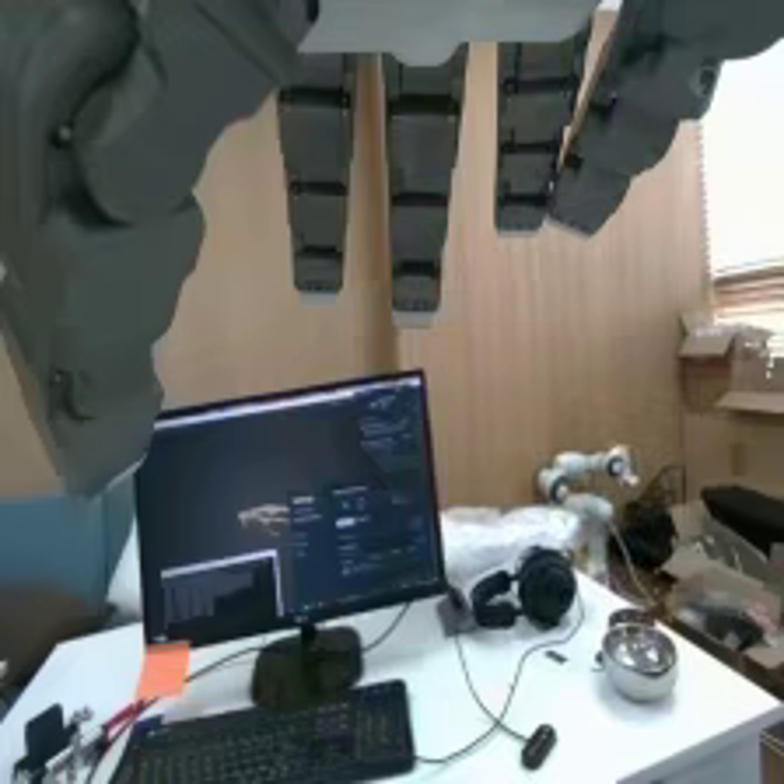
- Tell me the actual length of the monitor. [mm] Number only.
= 532
